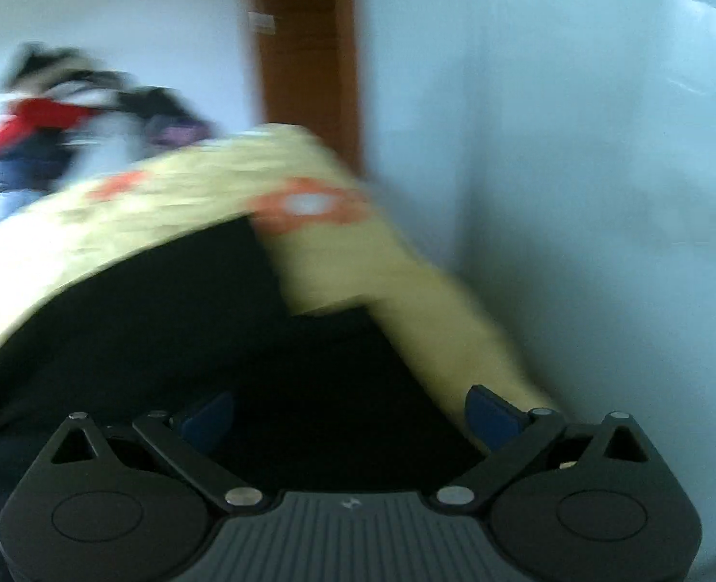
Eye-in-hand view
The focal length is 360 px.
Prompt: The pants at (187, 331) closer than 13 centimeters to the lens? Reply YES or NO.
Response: NO.

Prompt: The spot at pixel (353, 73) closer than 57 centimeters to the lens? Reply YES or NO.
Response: NO.

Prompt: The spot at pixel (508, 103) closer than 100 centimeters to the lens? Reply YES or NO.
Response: YES.

